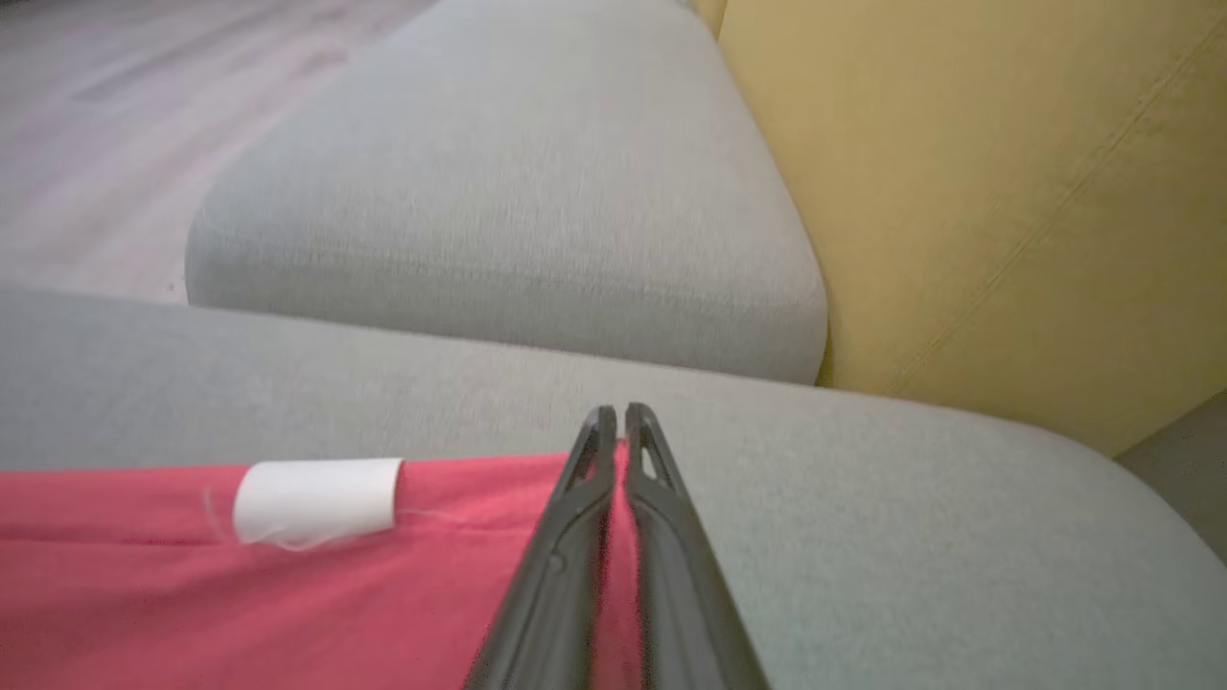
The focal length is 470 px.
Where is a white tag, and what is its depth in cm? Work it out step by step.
Location: (317, 503)
Edge pixels: (234, 507), (394, 503)
Apparent size = √((394 - 234)² + (507 - 503)²) = 160 px
Physical size ≈ 5.3 cm
Distance from the camera = focal length × physical size / apparent size = 470 × 5.3 / 160 = 15.6 cm
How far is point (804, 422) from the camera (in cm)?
26.4
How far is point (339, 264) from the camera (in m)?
0.346
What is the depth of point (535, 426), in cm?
22.2
